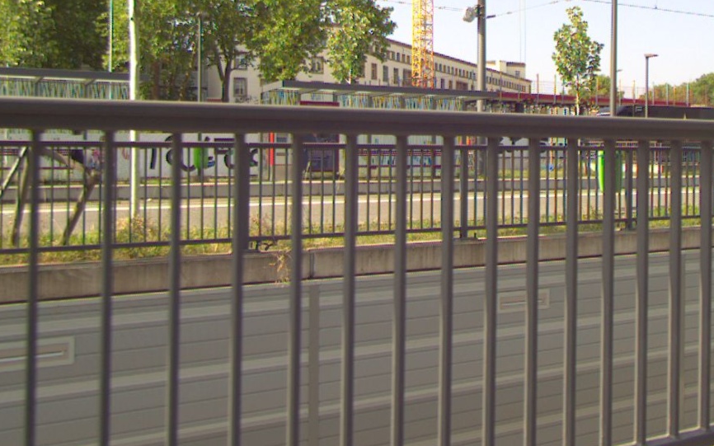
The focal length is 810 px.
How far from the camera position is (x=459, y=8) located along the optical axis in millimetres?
27904

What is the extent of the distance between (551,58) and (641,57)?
3649mm

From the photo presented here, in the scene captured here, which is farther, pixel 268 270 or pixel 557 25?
pixel 557 25

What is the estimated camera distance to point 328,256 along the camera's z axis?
8.01 meters

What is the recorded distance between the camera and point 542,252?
9158mm

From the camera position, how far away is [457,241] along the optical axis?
28.5 feet

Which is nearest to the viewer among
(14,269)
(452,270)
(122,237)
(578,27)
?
(14,269)

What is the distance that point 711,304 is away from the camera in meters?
10.5

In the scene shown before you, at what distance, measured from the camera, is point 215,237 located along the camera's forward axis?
8.01 metres

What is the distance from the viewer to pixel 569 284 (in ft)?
30.7

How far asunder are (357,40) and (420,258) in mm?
18758

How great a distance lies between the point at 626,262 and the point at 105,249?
594 centimetres

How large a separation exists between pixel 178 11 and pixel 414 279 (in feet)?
123

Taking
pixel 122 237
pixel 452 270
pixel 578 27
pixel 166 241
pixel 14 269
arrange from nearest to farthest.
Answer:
1. pixel 14 269
2. pixel 122 237
3. pixel 166 241
4. pixel 452 270
5. pixel 578 27

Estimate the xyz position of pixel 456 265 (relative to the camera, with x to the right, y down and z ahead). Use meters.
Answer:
(1.07, 0.43, 8.67)

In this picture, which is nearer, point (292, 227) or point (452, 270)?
point (292, 227)

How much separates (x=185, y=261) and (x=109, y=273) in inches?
25.6

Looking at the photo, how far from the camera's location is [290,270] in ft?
25.3

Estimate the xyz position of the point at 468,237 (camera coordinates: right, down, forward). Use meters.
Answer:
(1.21, 0.14, 8.72)

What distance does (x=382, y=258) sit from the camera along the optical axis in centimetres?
831

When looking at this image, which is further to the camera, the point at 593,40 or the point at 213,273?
the point at 593,40

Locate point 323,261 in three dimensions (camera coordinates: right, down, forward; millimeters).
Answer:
(-312, 354, 7963)

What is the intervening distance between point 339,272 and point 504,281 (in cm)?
200
